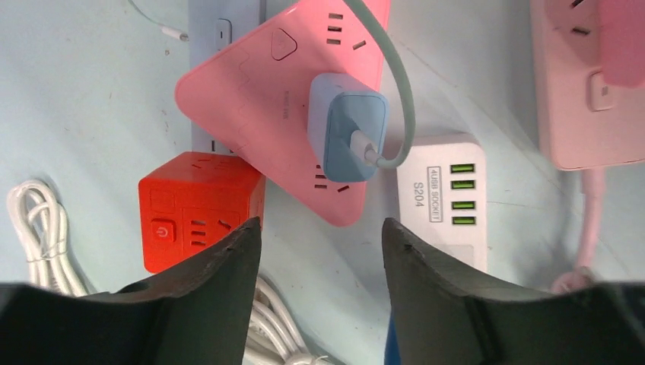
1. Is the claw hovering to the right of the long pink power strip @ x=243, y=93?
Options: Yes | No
Yes
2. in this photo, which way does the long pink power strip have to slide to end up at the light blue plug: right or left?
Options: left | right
right
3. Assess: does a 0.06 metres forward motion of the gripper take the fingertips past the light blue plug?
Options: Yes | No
Yes
